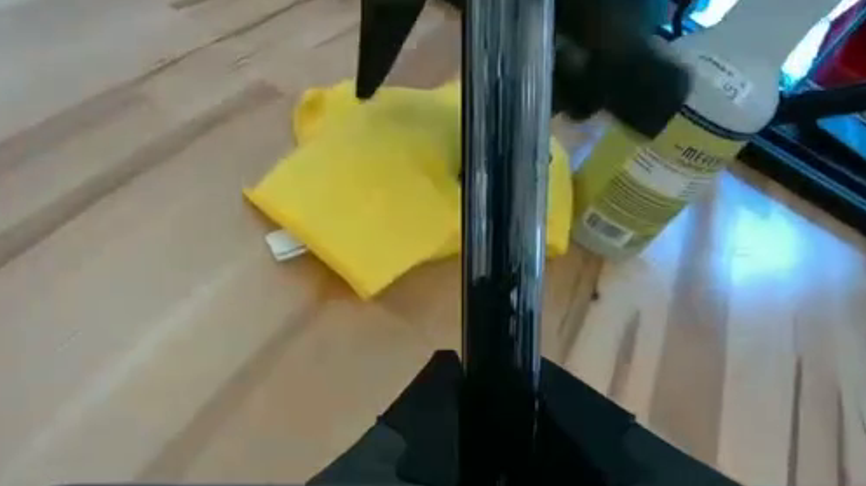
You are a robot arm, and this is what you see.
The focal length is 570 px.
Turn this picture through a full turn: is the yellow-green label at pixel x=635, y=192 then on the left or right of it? right
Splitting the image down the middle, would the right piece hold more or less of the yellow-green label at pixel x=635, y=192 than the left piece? more
